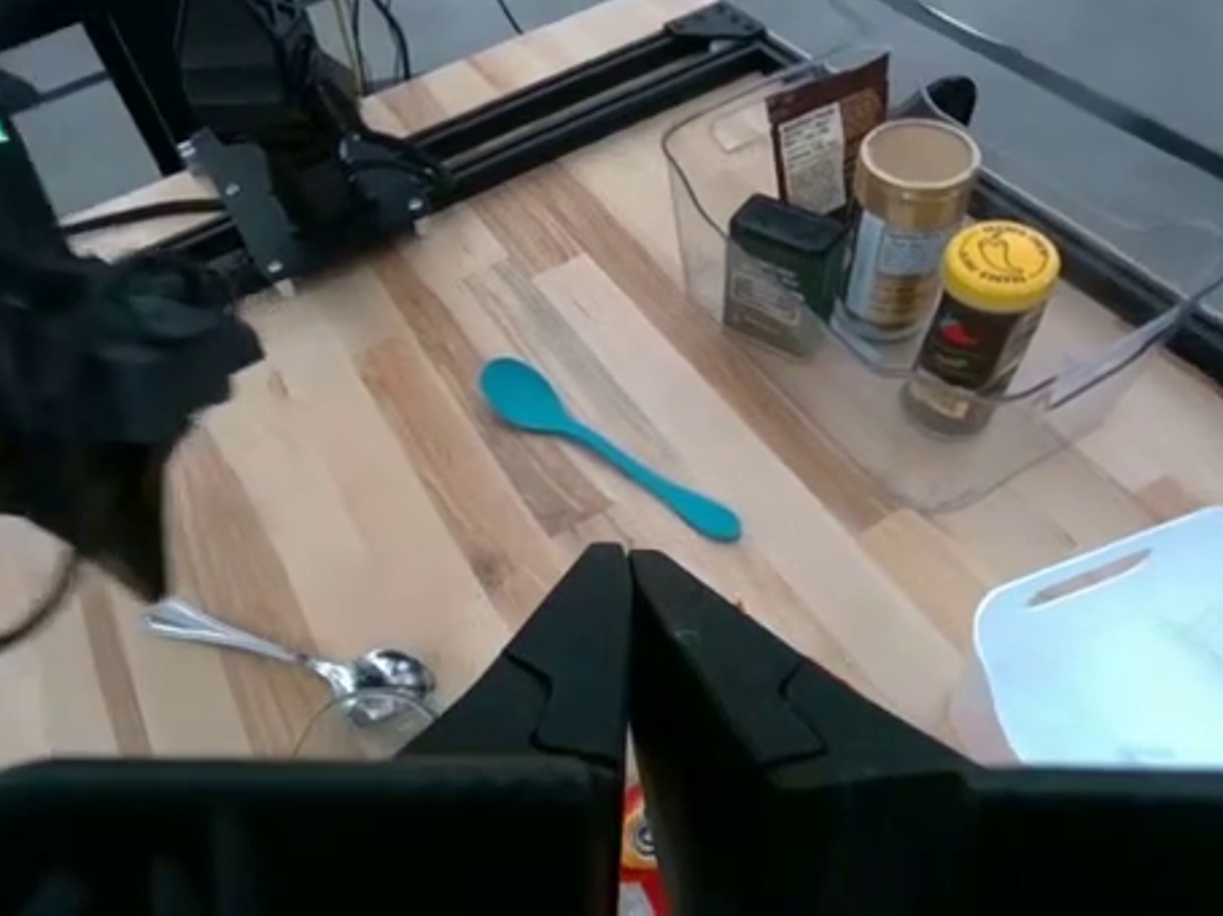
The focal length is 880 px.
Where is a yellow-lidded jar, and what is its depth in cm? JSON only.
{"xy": [998, 259], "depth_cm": 39.7}
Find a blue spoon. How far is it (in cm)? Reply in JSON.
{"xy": [521, 394], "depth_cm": 52.0}
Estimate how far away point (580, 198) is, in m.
0.639
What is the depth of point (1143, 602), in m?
0.377
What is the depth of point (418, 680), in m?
0.426
